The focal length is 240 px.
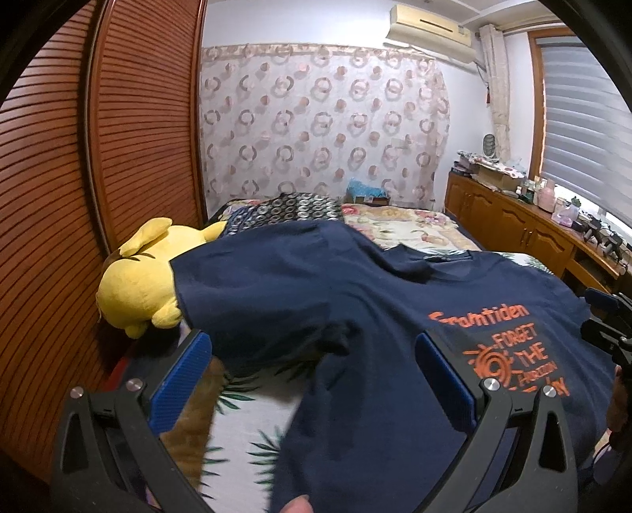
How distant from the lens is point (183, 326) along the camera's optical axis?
539 mm

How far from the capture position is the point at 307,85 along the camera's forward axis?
5.343 feet

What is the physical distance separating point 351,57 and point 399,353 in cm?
224.1

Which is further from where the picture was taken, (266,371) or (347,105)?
(347,105)

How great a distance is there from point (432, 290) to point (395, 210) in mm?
1219

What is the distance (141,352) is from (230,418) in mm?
472

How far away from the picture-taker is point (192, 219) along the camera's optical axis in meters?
1.091

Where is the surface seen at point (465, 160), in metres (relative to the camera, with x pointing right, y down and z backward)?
(1.372, -0.925, -1.737)

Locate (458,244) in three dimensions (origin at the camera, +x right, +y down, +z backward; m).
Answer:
(0.771, -0.097, -1.131)

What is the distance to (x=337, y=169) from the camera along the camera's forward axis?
2019 mm

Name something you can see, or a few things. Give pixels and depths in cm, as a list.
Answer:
- yellow plush toy [138, 283]: 41.9 cm
- wooden cabinet [513, 225]: 125.9 cm
- navy T-shirt [299, 292]: 22.1 cm
- patterned dark pillow [288, 208]: 40.4 cm

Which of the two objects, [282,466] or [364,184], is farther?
[364,184]

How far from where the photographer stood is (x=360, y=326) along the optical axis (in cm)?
19.9

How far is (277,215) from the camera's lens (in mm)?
395

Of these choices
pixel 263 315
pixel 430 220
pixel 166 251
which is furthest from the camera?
pixel 430 220

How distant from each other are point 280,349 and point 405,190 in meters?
2.217

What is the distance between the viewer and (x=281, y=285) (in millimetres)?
235

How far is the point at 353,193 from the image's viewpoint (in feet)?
6.581
